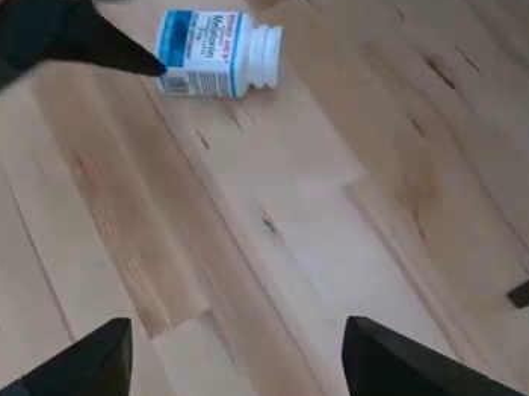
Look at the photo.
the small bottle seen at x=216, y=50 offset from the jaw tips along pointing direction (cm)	24.9
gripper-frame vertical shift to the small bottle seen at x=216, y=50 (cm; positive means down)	-7.0
